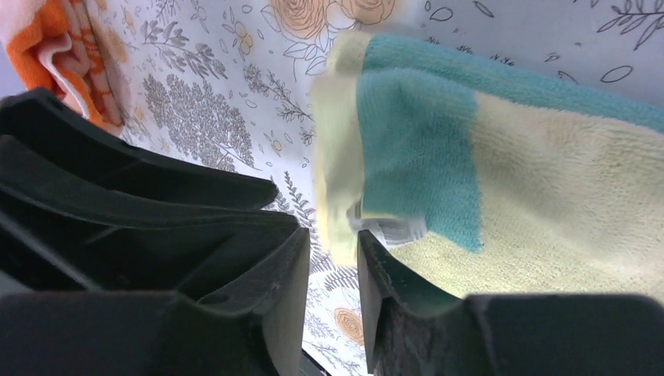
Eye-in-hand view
* **the towel seen at [47, 37] left or right of hand:** Left.
* **camera-to-towel seen at [47, 37] distance:** 305 millimetres.
